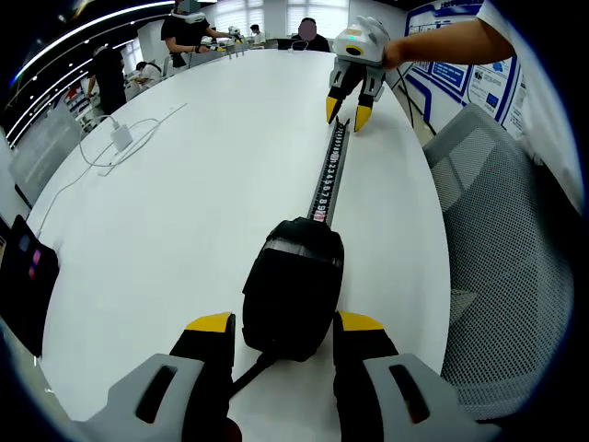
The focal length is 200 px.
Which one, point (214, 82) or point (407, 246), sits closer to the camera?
point (407, 246)

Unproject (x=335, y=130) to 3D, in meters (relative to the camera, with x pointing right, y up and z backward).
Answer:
(0.075, 0.152, -0.283)

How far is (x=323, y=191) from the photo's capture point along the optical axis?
0.210 metres

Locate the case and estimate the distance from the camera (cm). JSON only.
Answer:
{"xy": [295, 289], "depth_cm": 7.8}

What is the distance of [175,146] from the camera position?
28.2 centimetres

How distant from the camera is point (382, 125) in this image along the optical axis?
332mm

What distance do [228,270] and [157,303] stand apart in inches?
3.24

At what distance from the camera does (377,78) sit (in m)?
0.228

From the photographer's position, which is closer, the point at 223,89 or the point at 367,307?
the point at 367,307

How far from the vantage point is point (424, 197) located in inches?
8.82

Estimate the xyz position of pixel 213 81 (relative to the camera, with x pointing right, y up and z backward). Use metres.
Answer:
(-0.278, 0.522, -0.531)

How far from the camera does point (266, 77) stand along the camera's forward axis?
1.686 ft

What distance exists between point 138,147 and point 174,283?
1.086 feet

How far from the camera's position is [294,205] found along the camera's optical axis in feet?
0.689

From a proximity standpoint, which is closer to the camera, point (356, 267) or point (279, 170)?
point (356, 267)

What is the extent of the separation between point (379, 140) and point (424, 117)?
10.093ft

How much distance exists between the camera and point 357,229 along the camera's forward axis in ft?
0.638

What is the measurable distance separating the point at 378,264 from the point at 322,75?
0.705m
